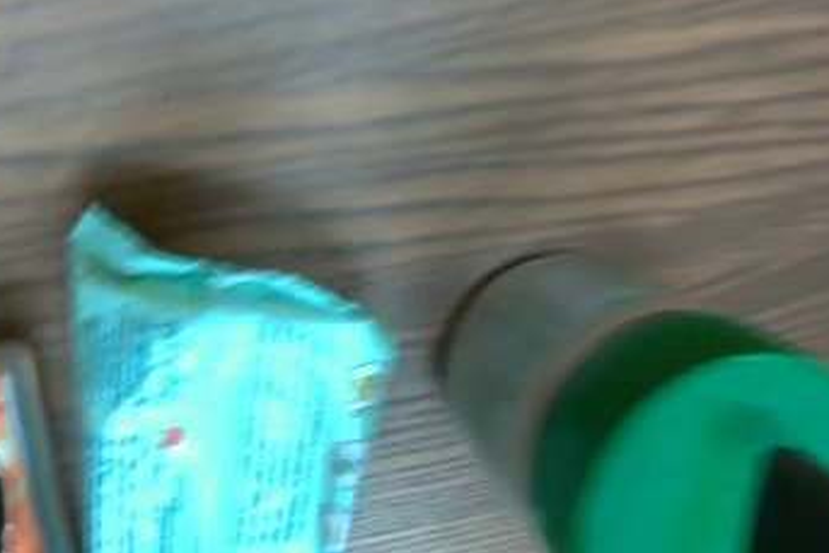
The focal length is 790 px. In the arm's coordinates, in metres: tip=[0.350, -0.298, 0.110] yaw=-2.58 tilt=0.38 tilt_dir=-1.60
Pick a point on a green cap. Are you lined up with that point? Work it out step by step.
Green cap: pixel (673, 414)
Spot straight below the gripper: (271, 317)
Gap right in the image ≈ 0.065 m
Gap up in the image ≈ -0.007 m
Image right, in the arm's axes = (cos(yaw), sin(yaw)) = (cos(-2.58), sin(-2.58)) = (-0.846, -0.533)
Image up, in the arm's axes = (-sin(yaw), cos(yaw)) = (0.533, -0.846)
Move = gap right × image right + gap up × image up = 0.065 × (-0.846, -0.533) + (-0.007) × (0.533, -0.846) = (-0.059, -0.029) m
Goal = tip + move = (0.350, -0.298) + (-0.059, -0.029) = (0.291, -0.327) m
Length of the move = √((-0.059)² + (-0.029)²) = 0.066 m
Lined up (within 0.02 m)? 0.066 ≥ 0.02, so no
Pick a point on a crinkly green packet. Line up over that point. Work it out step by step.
Crinkly green packet: pixel (233, 361)
Spot straight below the gripper: (271, 317)
Gap right in the image ≈ -0.008 m
Gap up in the image ≈ -0.010 m
Image right, in the arm's axes = (cos(yaw), sin(yaw)) = (cos(-2.58), sin(-2.58)) = (-0.846, -0.533)
Image up, in the arm's axes = (-sin(yaw), cos(yaw)) = (0.533, -0.846)
Move = gap right × image right + gap up × image up = -0.008 × (-0.846, -0.533) + (-0.010) × (0.533, -0.846) = (0.001, 0.013) m
Goal = tip + move = (0.350, -0.298) + (0.001, 0.013) = (0.351, -0.285) m
Length of the move = √(0.001² + 0.013²) = 0.013 m
Already lined up (within 0.02 m)? 0.013 < 0.02, so yes
